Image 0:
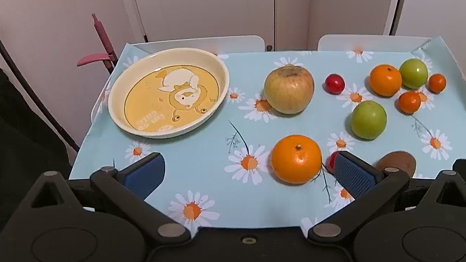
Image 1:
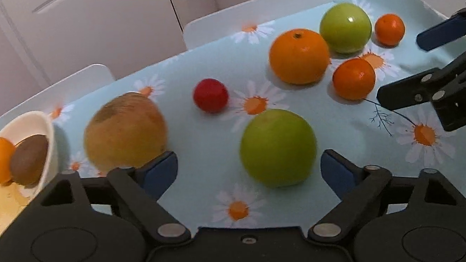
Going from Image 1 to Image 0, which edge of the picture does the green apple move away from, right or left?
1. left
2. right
1
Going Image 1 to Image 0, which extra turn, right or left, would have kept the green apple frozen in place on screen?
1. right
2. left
1
